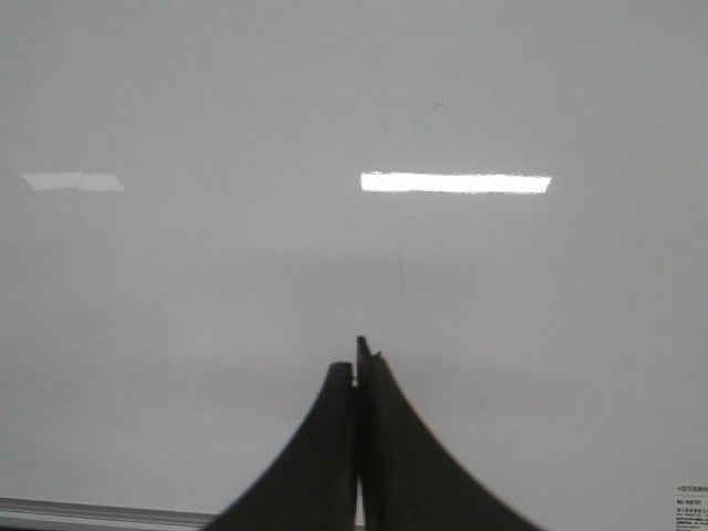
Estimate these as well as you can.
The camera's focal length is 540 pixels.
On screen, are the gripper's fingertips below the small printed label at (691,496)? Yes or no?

No.

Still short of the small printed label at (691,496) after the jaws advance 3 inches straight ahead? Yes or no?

Yes.

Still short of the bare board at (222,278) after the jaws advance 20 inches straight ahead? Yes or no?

No.

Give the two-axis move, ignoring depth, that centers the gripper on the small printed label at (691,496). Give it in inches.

right: 7.7, down: 6.9

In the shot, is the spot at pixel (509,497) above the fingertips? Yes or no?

No.

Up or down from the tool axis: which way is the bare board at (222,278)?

down

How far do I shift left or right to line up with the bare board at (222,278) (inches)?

left: 3.2

